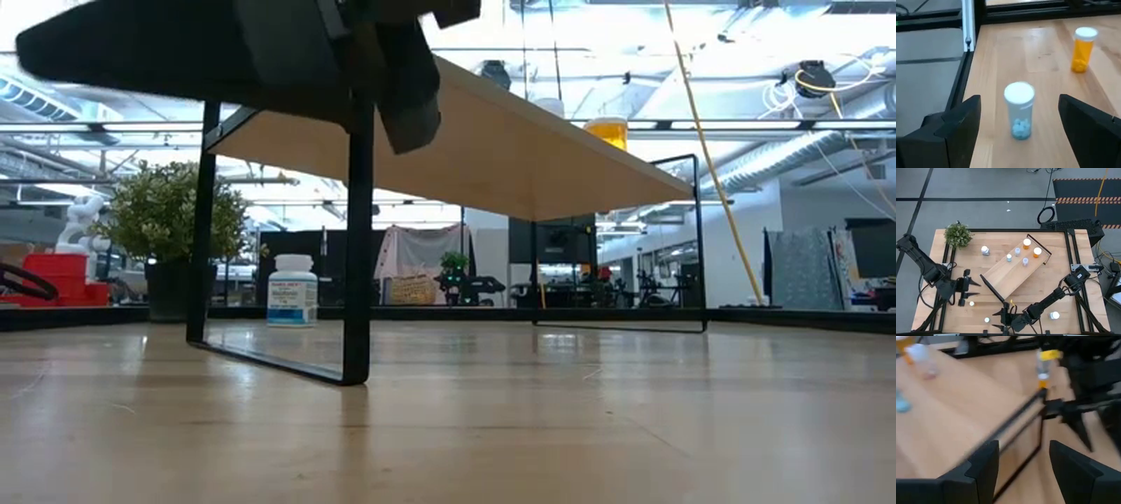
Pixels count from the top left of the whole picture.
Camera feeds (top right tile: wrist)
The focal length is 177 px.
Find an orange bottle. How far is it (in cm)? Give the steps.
Position in the image: (1083, 48)
Endpoints: (1074, 72), (1088, 27)
Span in the image = √((1088 − 1074)² + (72 − 27)²) = 47 px
Actual span ≈ 6.5 cm
Depth = focal length × actual span / span in the image = 177 × 6.5 / 47 = 24.5 cm
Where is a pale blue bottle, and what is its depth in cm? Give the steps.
Position in the image: (1018, 109)
Endpoints: (1008, 110), (1032, 110)
Span in the image = 1032 − 1008 = 24 px
Actual span ≈ 2.2 cm
Depth = focal length × actual span / span in the image = 177 × 2.2 / 24 = 16.2 cm
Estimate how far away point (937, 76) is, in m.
1.624
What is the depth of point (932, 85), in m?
1.536
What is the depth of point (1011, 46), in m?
0.325
